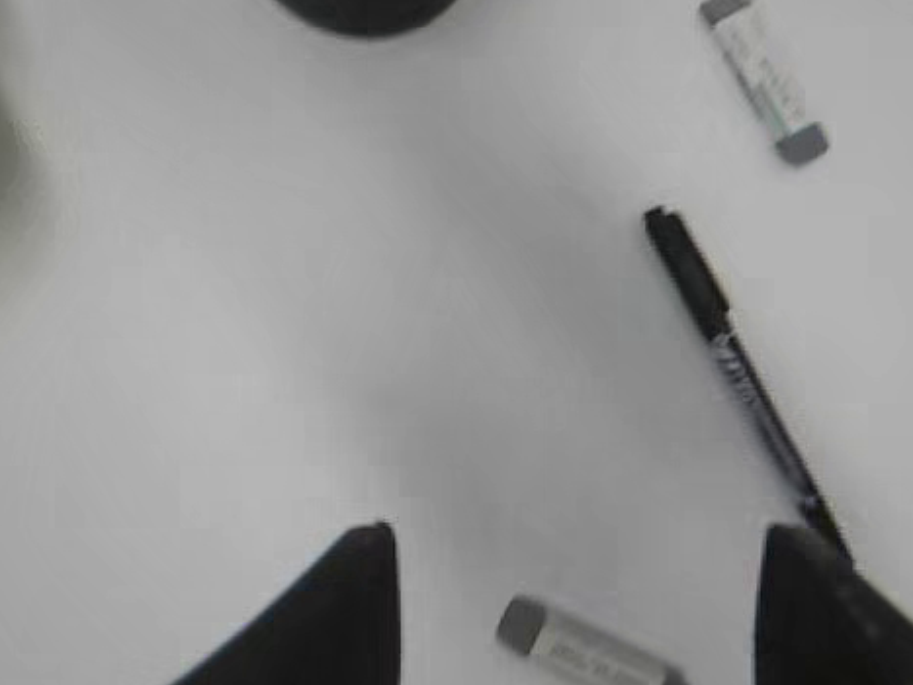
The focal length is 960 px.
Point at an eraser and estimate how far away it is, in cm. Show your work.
Position in the image: (583, 654)
Edge pixels: (582, 684), (607, 635)
Size in pixels = sqrt((607 - 582)^2 + (684 - 635)^2) = 55 px
True size ≈ 1.7 cm
Depth = focal length * true size / size in pixels = 960 * 1.7 / 55 = 29.7 cm
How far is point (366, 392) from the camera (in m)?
0.313
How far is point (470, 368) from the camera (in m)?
0.317
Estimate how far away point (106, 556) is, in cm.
30.4
